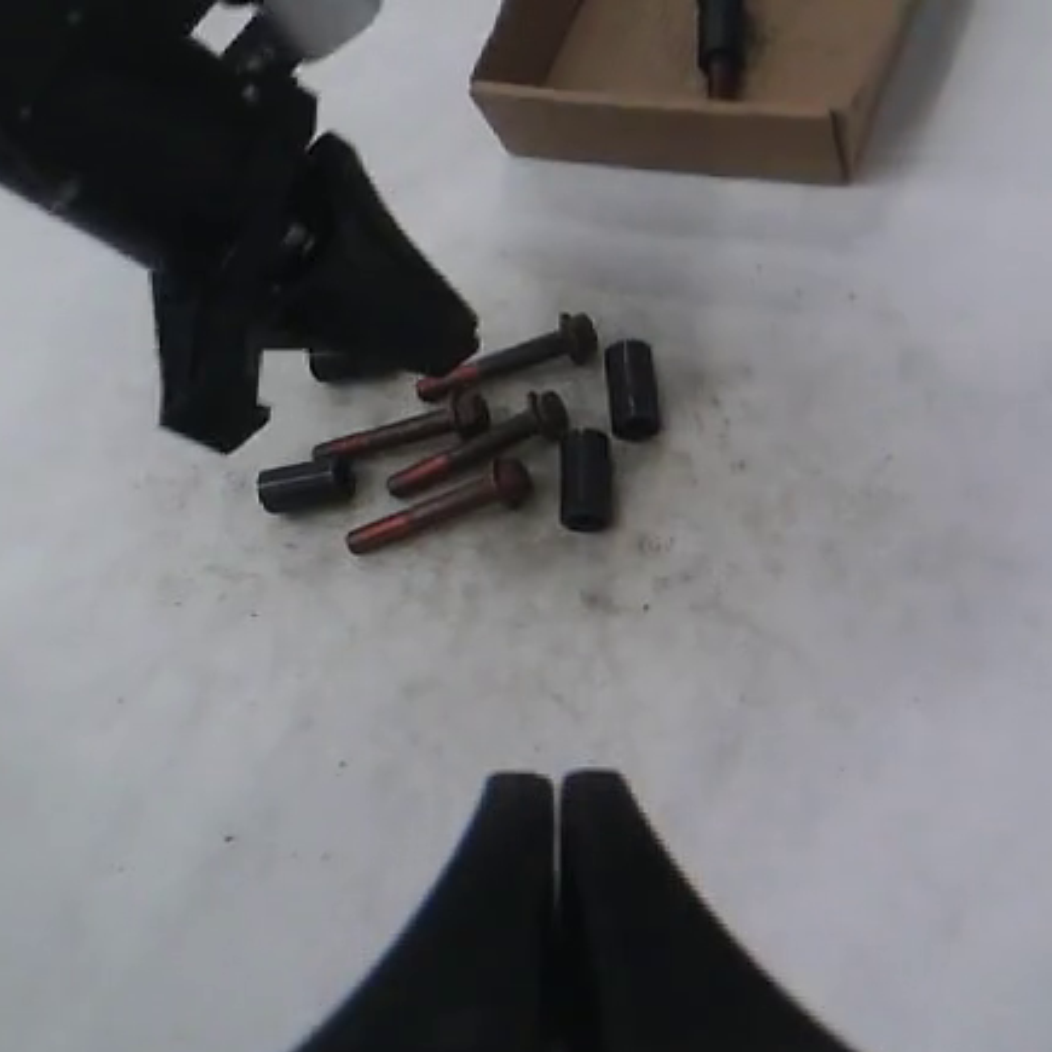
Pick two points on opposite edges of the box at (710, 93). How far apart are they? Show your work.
True span ~ 16.0 cm
Edge pixels: (470, 93), (883, 93)
Span in pixels = 883 - 470 = 413 px
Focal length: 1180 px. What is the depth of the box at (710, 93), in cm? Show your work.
Depth = focal length * true span / span in pixels = 1180 * 16.0 / 413 = 45.7 cm
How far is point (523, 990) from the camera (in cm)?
7.7
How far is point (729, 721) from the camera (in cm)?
37.7
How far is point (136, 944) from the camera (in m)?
0.41
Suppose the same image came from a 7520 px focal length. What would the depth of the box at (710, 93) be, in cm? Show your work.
Depth = focal length * true span / span in pixels = 7520 * 16.0 / 413 = 291.3 cm
